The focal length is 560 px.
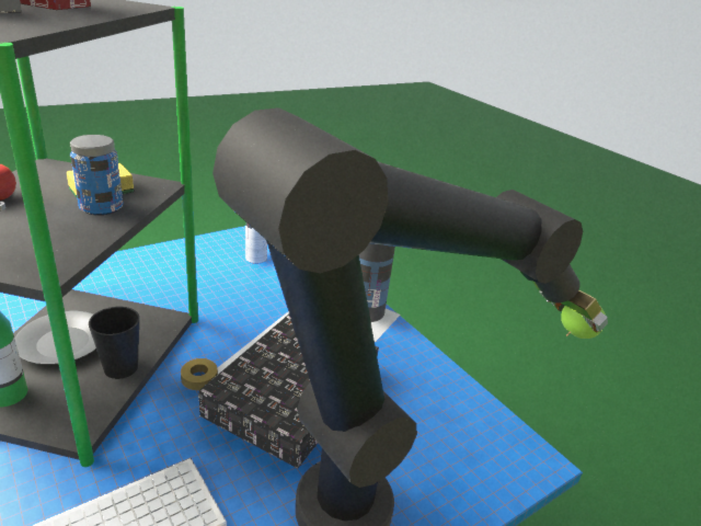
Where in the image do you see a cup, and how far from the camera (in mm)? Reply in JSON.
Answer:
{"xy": [116, 345], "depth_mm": 946}

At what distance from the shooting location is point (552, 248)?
83.6 centimetres

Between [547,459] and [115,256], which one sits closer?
[547,459]

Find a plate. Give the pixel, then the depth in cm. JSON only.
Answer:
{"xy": [42, 340], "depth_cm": 105.5}

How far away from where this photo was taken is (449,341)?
2.514 m

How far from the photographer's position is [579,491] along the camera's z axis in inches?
73.97

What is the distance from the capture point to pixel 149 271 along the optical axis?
1.329 meters

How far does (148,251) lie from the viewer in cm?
140.4

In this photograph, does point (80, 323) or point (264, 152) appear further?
point (80, 323)

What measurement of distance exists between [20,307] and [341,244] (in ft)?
3.181

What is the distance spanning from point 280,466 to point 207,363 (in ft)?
0.855

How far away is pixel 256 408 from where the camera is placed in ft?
2.982

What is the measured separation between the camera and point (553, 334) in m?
2.637

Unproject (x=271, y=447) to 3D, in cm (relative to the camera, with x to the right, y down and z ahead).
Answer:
(-12.7, 29.5, 89.8)

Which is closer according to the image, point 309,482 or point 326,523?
point 326,523

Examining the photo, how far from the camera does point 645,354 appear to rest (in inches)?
101.37

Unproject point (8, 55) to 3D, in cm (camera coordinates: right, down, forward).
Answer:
(-33.7, -20.4, 55.2)

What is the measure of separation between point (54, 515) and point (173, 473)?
0.163 m

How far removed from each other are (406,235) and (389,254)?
1.913 feet

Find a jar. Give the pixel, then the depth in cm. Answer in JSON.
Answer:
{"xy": [96, 174], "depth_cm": 84.9}
